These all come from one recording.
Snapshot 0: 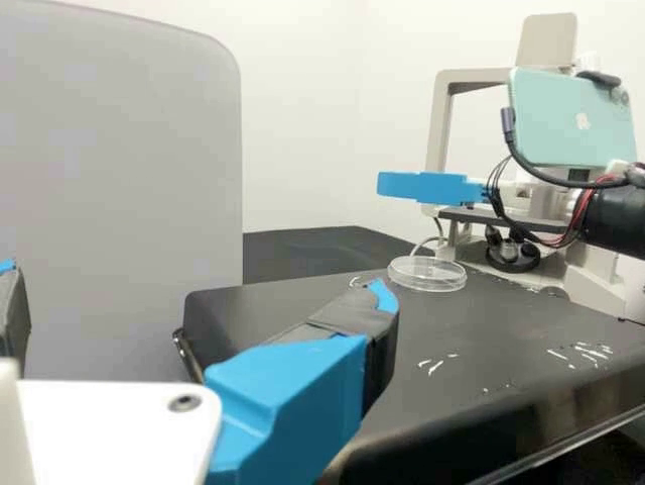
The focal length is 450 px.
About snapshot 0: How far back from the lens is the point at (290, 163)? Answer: 4.5 feet
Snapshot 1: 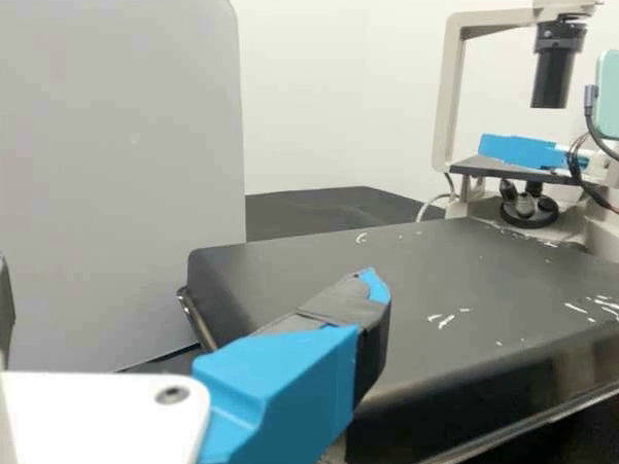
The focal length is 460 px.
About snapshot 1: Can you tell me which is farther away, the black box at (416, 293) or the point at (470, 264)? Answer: the point at (470, 264)
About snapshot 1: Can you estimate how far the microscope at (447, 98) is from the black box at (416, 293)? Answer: 1.5 feet
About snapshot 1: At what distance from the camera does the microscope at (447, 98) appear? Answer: 2.3 feet
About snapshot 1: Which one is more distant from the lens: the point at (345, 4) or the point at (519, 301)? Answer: the point at (345, 4)
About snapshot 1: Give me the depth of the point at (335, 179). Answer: 4.9 feet
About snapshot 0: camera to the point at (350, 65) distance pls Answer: 4.7 feet
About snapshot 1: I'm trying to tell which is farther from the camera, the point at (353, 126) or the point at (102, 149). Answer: the point at (353, 126)
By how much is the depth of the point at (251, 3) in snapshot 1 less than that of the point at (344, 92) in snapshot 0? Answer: 0.7 feet
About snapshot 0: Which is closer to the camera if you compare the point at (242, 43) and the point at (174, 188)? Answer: the point at (174, 188)
